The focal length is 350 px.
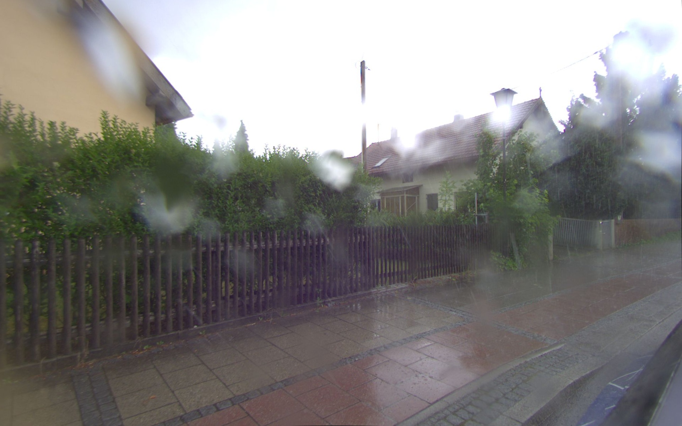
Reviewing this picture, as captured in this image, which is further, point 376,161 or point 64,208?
point 376,161

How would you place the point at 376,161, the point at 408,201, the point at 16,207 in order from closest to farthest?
the point at 16,207, the point at 408,201, the point at 376,161

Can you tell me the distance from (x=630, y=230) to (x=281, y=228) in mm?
15545

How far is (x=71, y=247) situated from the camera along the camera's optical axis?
10.3 feet

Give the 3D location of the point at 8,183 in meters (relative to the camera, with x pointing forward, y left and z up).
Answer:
(2.96, 2.75, 0.21)

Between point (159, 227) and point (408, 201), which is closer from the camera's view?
point (159, 227)

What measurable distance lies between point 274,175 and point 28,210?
8.54 feet

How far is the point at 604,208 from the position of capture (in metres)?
13.4

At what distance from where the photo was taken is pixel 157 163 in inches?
151

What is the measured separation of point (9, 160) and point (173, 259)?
164 centimetres

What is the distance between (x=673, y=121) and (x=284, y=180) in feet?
75.7

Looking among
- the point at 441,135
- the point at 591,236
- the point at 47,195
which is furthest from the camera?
the point at 441,135

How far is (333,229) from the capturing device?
519 cm

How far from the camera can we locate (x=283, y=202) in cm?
491

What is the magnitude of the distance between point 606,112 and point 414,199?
11833 millimetres

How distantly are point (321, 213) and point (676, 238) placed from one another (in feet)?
66.0

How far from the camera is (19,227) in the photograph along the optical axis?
3.05 meters

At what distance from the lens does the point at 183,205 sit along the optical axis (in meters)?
4.01

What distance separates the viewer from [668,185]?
19.8 metres

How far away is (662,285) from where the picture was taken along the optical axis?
6740mm

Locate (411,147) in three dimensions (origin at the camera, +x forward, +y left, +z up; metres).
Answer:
(23.39, -5.00, 3.92)

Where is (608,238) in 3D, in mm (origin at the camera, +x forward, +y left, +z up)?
(12817, -9883, -1026)

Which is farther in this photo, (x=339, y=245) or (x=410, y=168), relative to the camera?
(x=410, y=168)
